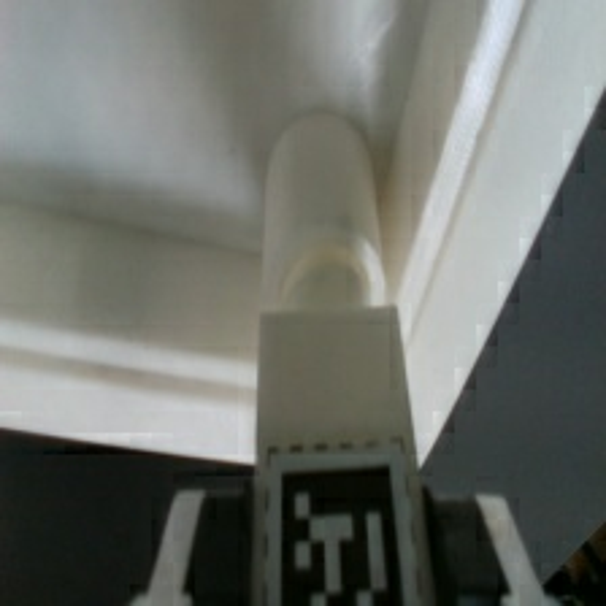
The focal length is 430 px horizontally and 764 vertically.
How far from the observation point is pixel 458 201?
10.3 cm

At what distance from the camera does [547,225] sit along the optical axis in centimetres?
14.6

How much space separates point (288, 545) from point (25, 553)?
23.7 centimetres

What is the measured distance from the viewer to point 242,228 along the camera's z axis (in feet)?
0.456

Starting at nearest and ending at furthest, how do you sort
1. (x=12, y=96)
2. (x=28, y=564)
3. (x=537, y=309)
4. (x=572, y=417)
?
1. (x=12, y=96)
2. (x=537, y=309)
3. (x=572, y=417)
4. (x=28, y=564)

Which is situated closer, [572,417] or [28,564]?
[572,417]

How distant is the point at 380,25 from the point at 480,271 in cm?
4.5

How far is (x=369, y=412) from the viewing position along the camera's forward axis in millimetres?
80

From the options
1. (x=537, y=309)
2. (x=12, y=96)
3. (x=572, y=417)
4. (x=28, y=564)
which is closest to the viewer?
(x=12, y=96)

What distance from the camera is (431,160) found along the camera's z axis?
0.340 feet

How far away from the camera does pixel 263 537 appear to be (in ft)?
0.240

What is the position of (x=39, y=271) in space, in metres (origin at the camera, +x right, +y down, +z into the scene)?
(-0.078, -0.004, 0.125)

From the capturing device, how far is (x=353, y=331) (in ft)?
0.278

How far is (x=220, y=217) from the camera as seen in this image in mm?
137

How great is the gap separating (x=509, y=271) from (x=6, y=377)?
14.4 centimetres

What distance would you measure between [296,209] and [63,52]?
0.065 m

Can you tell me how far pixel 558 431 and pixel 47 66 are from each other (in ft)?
0.717

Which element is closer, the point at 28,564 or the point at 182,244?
the point at 182,244

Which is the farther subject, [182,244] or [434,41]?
[182,244]

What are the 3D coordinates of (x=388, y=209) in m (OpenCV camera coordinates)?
(0.024, -0.015, 0.128)

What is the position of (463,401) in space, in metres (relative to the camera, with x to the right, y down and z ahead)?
(0.069, 0.026, 0.189)

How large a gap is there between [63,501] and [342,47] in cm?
19.3

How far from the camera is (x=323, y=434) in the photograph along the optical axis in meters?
0.078
